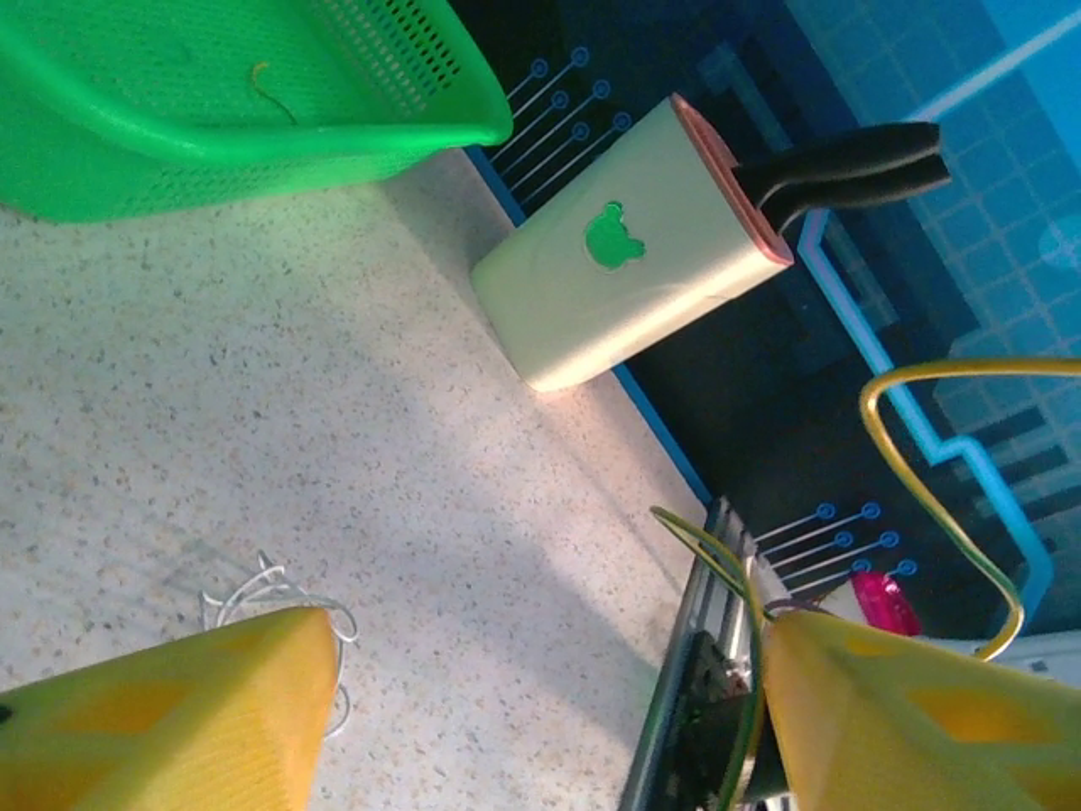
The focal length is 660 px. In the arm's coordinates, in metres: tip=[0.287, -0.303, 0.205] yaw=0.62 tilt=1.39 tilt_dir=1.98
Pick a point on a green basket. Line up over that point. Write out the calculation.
Green basket: at (132, 147)
Going straight down, the gripper lands: below the image
Offset right in the image ~ -0.097 m
Offset up in the image ~ 0.164 m
Image right, in the arm's axes = (cos(yaw), sin(yaw)) = (cos(0.62), sin(0.62)) = (0.814, 0.581)
Image up, in the arm's axes = (-sin(yaw), cos(yaw)) = (-0.581, 0.814)
Move = offset right * image right + offset up * image up = -0.097 * (0.814, 0.581) + 0.164 * (-0.581, 0.814) = (-0.174, 0.077) m
Goal = tip + move = (0.287, -0.303) + (-0.174, 0.077) = (0.113, -0.226) m
Distance to move = sqrt((-0.174)**2 + 0.077**2) = 0.190 m
Already lined up (within 0.02 m)? 0.190 >= 0.02, so no
